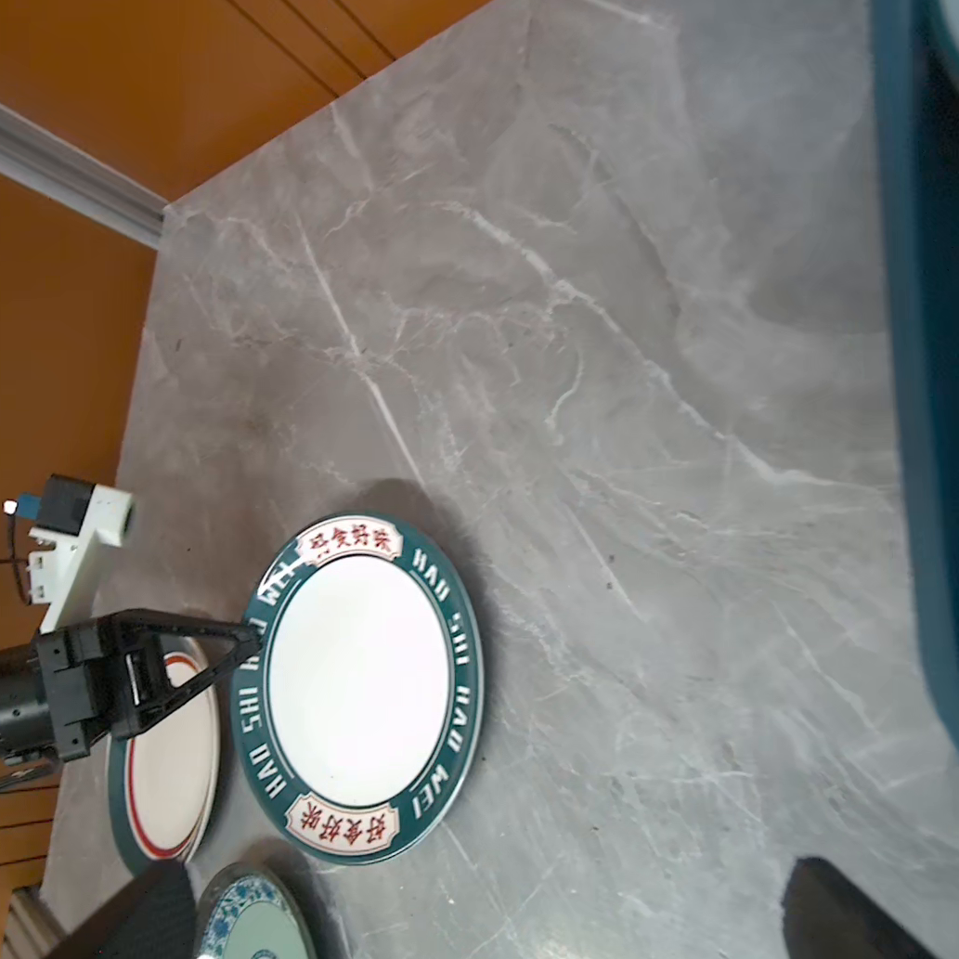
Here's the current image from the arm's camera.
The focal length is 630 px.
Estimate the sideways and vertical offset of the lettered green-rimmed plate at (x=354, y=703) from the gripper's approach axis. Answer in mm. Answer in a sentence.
Aligning the claw with the lettered green-rimmed plate at (x=354, y=703) in the end effector's frame takes 83mm to the left and 164mm down.

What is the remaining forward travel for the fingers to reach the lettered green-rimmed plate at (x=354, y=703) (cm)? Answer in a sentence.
The axial distance from the jaws to the lettered green-rimmed plate at (x=354, y=703) is 23.3cm.

